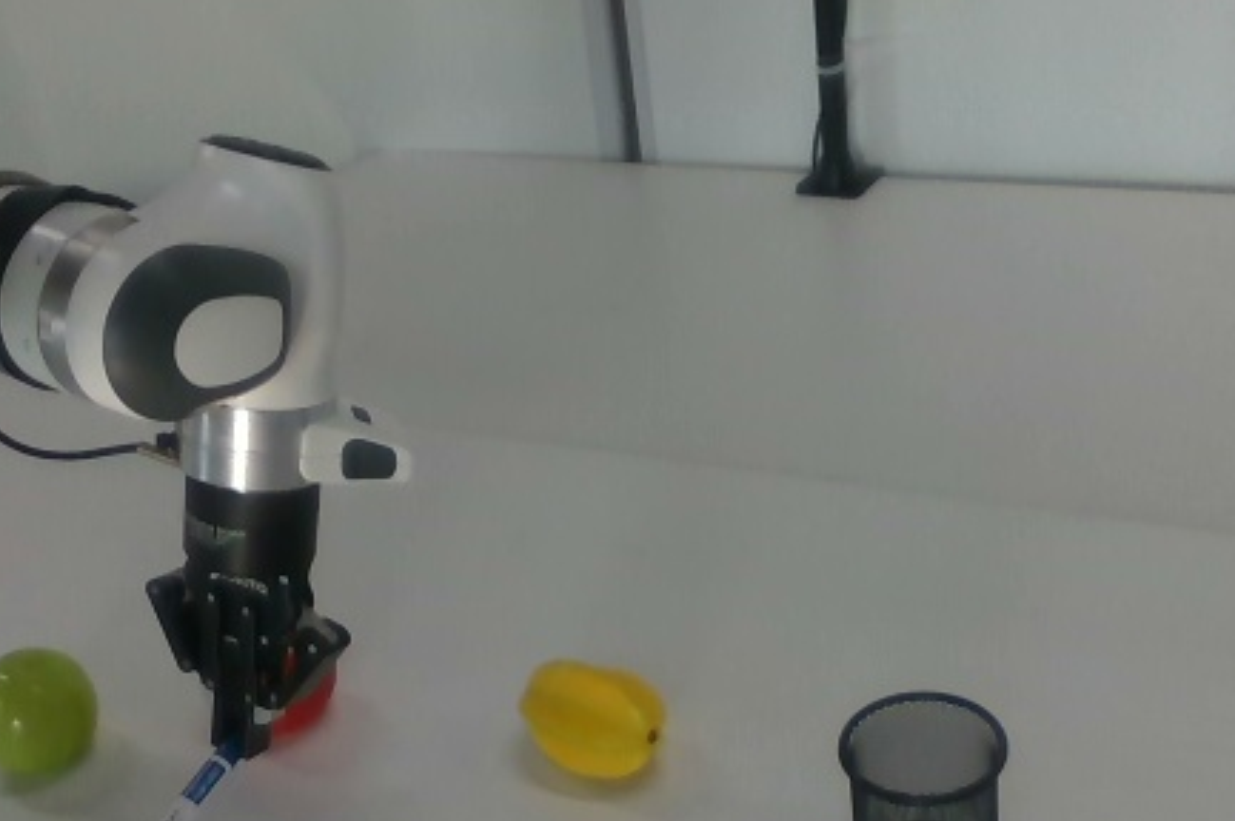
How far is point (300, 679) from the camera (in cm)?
98.8
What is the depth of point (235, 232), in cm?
86.3
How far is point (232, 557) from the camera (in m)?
0.958
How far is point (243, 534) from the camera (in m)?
0.953
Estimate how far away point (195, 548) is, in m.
0.967
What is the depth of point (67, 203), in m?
0.868
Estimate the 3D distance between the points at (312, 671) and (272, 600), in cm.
4.7
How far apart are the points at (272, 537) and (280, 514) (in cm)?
1.4
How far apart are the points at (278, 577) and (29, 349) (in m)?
0.198
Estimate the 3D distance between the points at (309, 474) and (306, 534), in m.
0.043
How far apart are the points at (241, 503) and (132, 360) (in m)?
0.142
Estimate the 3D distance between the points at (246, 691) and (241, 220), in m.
0.289
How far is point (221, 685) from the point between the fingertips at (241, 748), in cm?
4.5
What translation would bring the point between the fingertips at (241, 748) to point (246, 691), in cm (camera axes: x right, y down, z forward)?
1.0, -3.7, -3.2
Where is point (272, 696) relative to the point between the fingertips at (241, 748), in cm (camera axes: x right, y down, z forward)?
2.7, -3.5, -4.3
